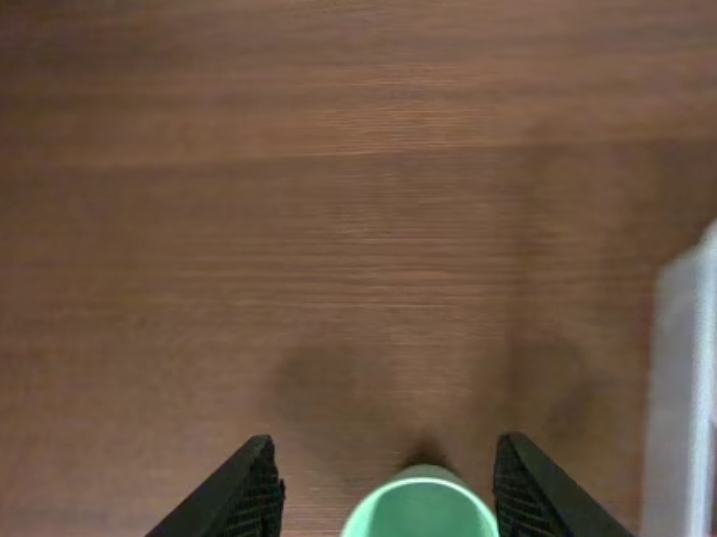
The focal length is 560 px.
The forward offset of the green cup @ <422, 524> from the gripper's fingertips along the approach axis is 16.1cm.
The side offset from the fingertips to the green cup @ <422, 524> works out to 1.8cm to the right.
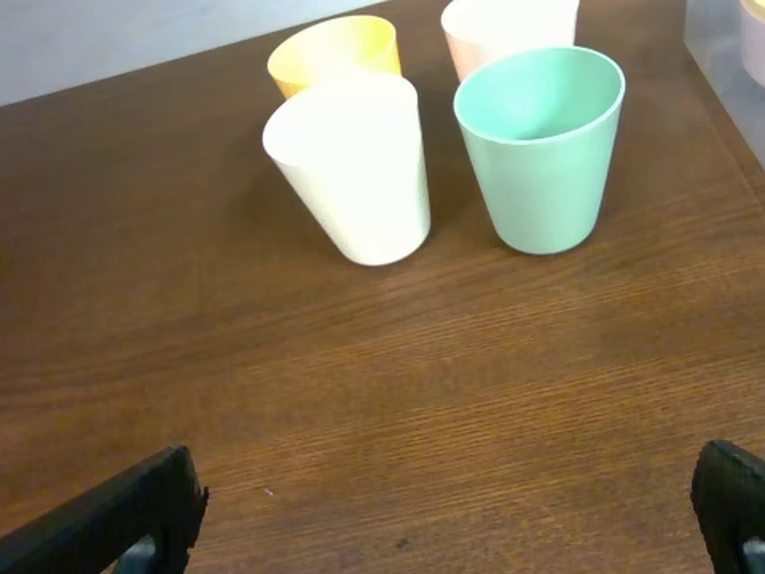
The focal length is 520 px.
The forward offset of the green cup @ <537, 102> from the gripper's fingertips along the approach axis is 21.7cm.
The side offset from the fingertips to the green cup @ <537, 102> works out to 4.5cm to the right.
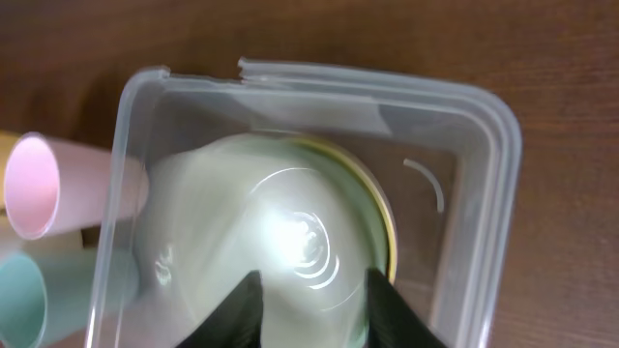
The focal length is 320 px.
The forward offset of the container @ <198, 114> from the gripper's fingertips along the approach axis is 11.8cm.
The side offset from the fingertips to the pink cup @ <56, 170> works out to 19.9cm to the left.
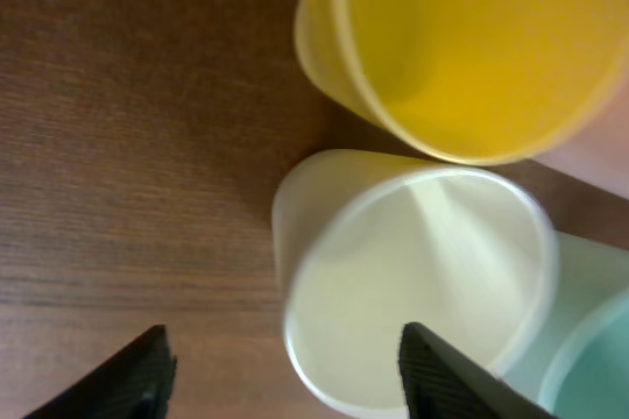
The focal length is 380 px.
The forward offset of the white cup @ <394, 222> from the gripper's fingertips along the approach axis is 7.9cm.
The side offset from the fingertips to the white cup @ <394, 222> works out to 4.7cm to the right.
